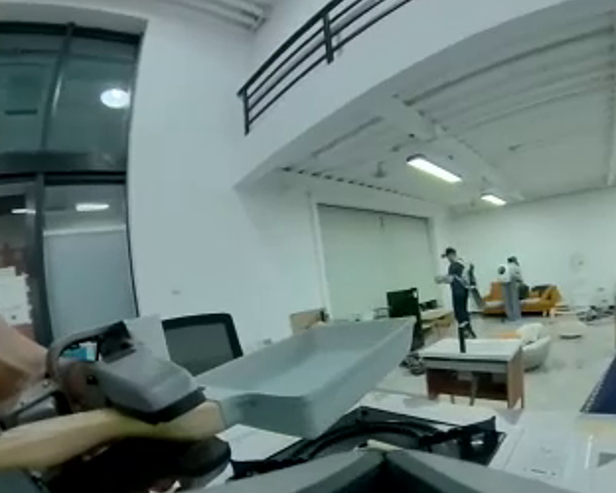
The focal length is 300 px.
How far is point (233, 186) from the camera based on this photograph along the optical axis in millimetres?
3612

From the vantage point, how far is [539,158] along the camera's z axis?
3.362 m

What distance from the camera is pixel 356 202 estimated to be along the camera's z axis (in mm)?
4785

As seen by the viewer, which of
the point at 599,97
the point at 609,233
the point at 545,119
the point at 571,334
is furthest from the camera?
the point at 609,233

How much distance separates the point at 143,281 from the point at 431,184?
4.285 m

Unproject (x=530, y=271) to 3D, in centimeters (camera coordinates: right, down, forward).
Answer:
(401.7, 31.2, 447.8)

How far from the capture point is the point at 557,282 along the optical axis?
4.068 m

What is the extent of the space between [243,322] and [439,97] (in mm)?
3060

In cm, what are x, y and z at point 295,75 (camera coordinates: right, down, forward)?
(-19.2, -177.9, 307.7)

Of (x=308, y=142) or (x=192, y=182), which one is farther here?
(x=192, y=182)

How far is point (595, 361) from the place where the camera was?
1.986m

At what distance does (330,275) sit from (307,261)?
57.7 cm

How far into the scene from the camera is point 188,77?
3.471 meters

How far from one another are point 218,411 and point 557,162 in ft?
16.436

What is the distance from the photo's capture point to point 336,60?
2.360 meters

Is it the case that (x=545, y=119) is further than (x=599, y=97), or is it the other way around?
(x=545, y=119)

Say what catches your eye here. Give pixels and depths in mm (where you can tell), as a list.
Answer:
- pan (310,371)
- stove (417,438): 246 mm

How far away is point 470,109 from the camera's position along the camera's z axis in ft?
8.577
